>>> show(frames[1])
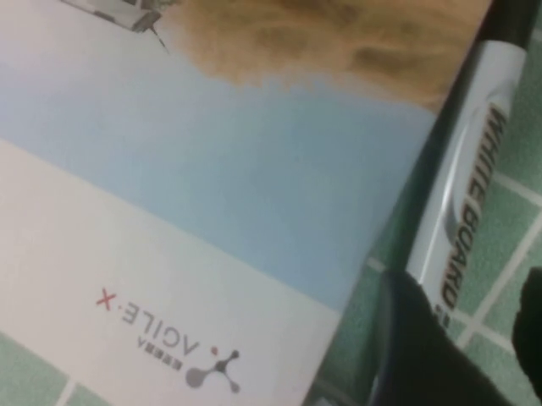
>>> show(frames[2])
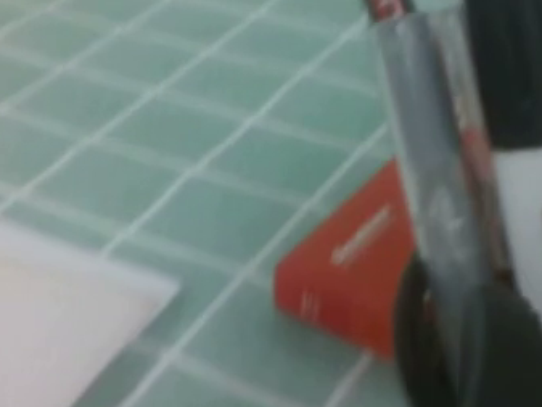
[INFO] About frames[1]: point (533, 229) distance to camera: 15.3 centimetres.
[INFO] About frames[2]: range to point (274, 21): 47.6 centimetres.
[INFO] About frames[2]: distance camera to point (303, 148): 37.9 centimetres.
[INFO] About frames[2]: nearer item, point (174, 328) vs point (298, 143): Point (174, 328).
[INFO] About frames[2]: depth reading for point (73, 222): 35.0 centimetres.
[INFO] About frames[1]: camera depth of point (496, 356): 15.5 centimetres.
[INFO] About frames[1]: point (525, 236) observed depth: 15.4 centimetres.
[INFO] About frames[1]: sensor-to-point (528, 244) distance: 15.3 centimetres.
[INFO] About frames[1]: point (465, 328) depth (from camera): 15.7 centimetres.
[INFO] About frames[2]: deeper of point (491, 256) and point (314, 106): Point (314, 106).
